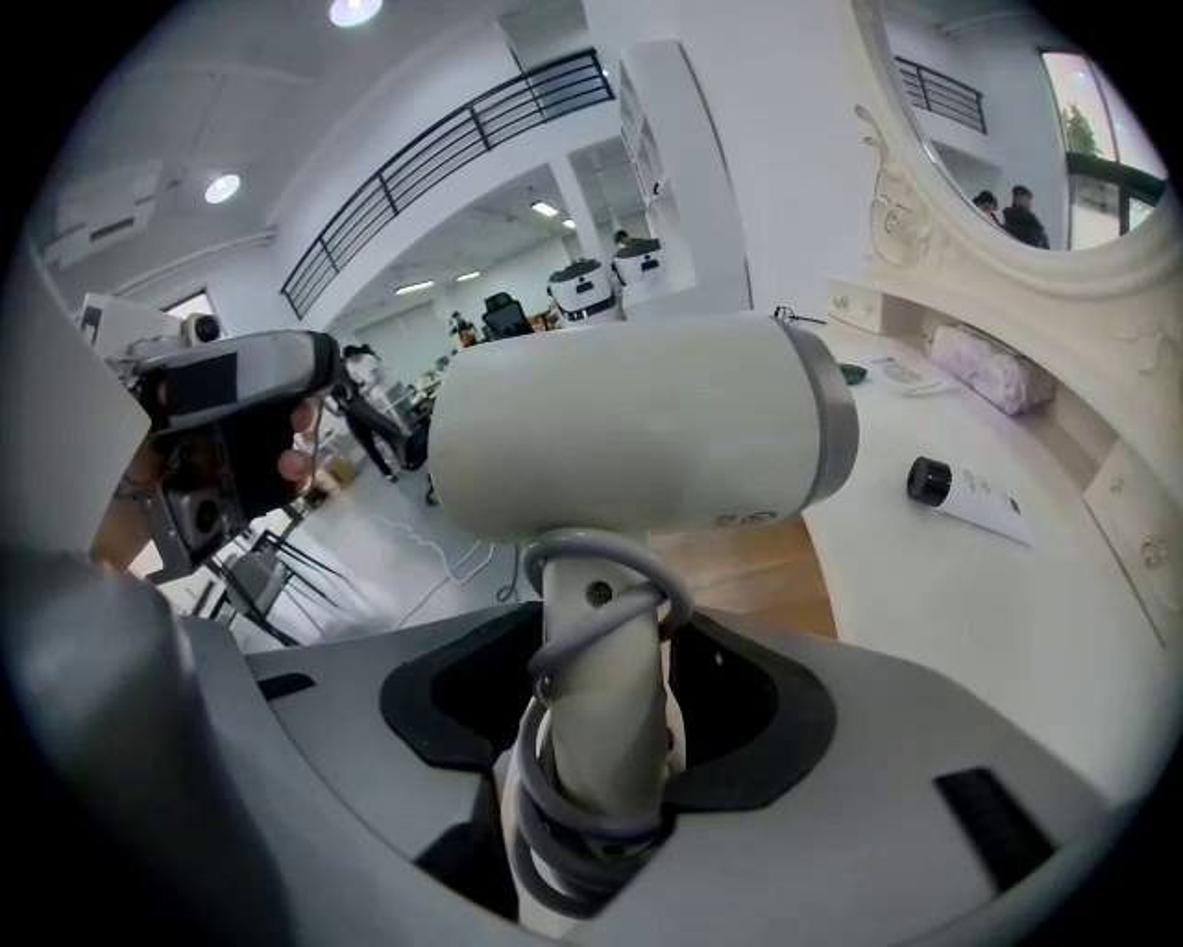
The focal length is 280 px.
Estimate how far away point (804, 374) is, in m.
0.067
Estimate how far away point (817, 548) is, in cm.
17.0
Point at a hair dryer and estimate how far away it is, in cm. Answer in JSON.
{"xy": [631, 433], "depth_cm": 7.0}
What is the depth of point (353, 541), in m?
2.050
